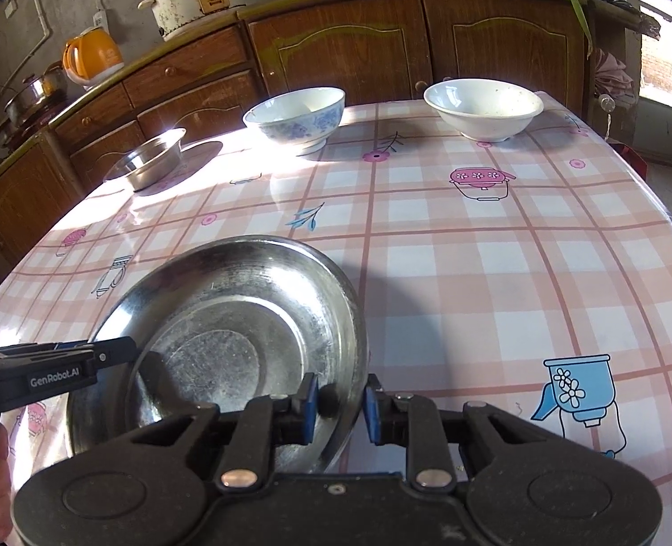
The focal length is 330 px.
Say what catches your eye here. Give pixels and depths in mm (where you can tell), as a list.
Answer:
- orange kettle (94, 56)
- white bowl (485, 107): 389 mm

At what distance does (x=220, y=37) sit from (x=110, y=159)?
0.532m

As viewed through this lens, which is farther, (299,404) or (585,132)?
(585,132)

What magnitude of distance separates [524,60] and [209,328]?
0.770 meters

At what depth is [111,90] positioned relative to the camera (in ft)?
2.198

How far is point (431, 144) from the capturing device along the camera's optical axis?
370mm

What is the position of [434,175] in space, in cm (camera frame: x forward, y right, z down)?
(31.6, 9.8, -9.9)

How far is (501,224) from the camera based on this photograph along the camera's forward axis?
0.799 feet

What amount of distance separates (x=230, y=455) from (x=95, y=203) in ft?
2.164

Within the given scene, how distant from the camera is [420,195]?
294 millimetres

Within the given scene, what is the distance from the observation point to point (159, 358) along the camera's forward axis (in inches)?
7.49

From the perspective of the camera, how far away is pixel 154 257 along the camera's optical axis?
0.318 meters

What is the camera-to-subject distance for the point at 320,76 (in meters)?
0.644

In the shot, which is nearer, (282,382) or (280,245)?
(282,382)

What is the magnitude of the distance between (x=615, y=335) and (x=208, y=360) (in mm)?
254

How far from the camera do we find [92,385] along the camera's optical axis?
0.509 feet

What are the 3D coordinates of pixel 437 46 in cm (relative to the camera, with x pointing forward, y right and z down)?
(55.4, 20.7, -47.9)
